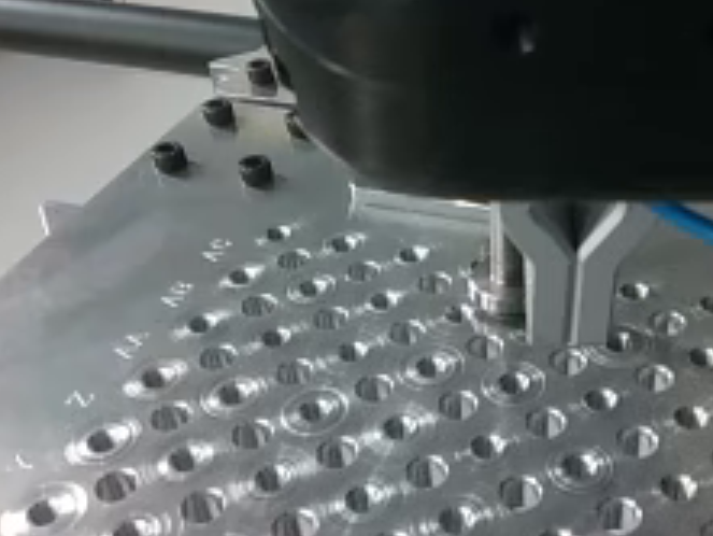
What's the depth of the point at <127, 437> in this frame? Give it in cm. About 21.8 cm.
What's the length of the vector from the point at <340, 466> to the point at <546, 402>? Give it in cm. About 4.7 cm.
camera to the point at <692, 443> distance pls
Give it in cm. About 19.9 cm.
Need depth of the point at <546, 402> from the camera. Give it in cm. About 21.4 cm.
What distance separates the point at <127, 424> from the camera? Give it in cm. About 22.1 cm.
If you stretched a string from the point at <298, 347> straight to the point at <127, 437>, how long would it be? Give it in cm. About 4.4 cm.
